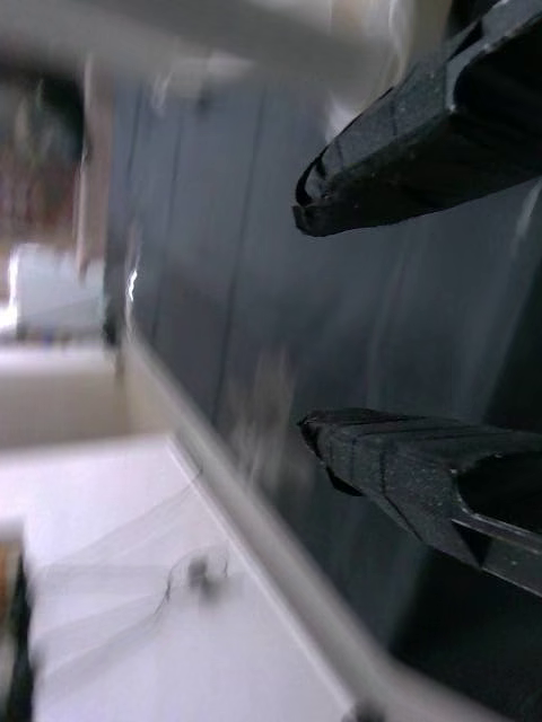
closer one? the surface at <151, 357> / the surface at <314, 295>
surface at <314, 295>
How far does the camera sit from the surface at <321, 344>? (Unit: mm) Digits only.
296
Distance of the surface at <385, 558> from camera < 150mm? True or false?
False
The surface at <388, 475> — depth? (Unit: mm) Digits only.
69
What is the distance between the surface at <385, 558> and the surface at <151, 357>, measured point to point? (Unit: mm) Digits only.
429
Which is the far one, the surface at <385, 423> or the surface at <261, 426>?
surface at <261, 426>
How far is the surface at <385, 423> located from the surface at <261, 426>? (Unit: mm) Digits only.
289
